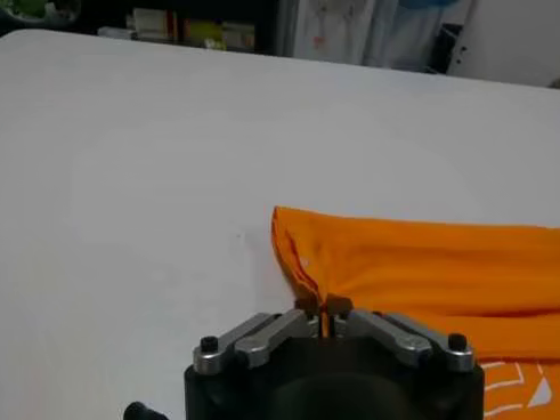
1. Tell me the depth offset from pixel (496, 239) to pixel (137, 113).
115 millimetres.
2. How far does pixel (496, 239) sit from pixel (137, 113)?
357 millimetres.
3. I'm wondering how far pixel (529, 57) is from pixel (291, 129).
2137 millimetres.
